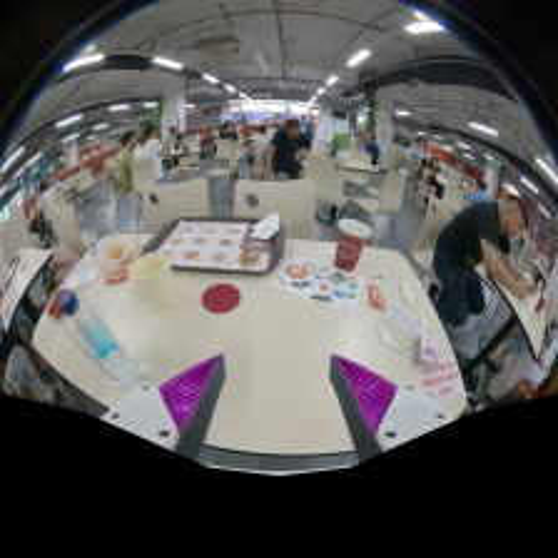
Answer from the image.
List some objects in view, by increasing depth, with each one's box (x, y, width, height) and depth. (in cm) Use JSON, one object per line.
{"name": "pale yellow cup", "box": [130, 252, 44, 59], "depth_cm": 43.8}
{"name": "dark red round coaster", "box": [202, 284, 40, 30], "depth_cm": 48.3}
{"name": "red sauce packet", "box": [105, 269, 22, 15], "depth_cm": 49.1}
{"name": "red paper cup", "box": [334, 219, 37, 53], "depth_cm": 50.6}
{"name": "orange food wrapper", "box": [369, 284, 17, 25], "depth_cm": 50.7}
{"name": "crumpled white napkin", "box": [399, 281, 15, 23], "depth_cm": 52.7}
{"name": "brown serving tray", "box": [142, 217, 144, 57], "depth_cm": 63.0}
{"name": "crumpled white napkin", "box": [252, 214, 27, 25], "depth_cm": 67.4}
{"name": "beige chair", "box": [142, 177, 70, 57], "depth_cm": 85.6}
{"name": "beige chair", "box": [234, 179, 82, 60], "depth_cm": 88.1}
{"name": "beige chair", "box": [411, 197, 42, 87], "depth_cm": 115.9}
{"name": "beige chair", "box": [306, 152, 40, 57], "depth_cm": 167.0}
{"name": "beige chair", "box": [351, 169, 58, 78], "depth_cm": 171.9}
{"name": "beige chair", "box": [130, 159, 27, 35], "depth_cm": 181.1}
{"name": "beige chair", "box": [204, 142, 33, 35], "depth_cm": 265.9}

